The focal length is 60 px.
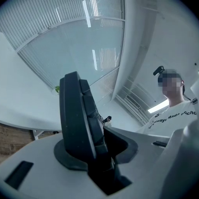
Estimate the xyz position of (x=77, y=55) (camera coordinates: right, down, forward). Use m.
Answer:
(-0.281, -0.574, 0.623)

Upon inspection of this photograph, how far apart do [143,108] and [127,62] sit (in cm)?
247.4

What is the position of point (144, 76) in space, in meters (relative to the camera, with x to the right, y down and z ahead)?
(1.694, -0.845, 1.873)

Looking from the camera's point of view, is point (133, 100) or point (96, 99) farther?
point (133, 100)

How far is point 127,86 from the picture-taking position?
280.4 cm

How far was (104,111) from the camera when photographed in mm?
3061

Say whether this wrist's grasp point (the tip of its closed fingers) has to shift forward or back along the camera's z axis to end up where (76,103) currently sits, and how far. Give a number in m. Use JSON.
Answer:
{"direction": "back", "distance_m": 0.041}

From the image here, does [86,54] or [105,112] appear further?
[105,112]

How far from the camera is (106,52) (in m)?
0.861

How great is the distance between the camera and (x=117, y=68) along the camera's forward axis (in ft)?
4.589

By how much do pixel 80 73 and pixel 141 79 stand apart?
2.322 metres

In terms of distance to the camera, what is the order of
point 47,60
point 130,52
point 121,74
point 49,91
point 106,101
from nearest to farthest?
point 47,60, point 49,91, point 130,52, point 121,74, point 106,101

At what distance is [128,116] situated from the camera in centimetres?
301.4

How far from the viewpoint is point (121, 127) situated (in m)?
2.826

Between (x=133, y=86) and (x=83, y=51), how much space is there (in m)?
2.642

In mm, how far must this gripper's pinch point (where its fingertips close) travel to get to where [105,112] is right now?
3023

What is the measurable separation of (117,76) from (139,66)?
105.5cm

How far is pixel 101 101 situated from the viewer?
7.747 feet

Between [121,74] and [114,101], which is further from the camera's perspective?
[114,101]

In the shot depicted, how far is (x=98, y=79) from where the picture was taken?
1277 millimetres

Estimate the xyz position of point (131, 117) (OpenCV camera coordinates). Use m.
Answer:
(1.780, 0.996, 2.999)

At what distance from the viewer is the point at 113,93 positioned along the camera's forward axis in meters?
2.672

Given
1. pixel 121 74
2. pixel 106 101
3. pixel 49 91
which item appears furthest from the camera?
pixel 106 101

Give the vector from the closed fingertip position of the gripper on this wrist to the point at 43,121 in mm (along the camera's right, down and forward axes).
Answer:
(-334, 86, 145)

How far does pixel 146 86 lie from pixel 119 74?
4.611 feet

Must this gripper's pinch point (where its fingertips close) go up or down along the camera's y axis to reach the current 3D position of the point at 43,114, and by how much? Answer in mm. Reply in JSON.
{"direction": "down", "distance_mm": 52}

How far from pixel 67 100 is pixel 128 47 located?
170.0 cm
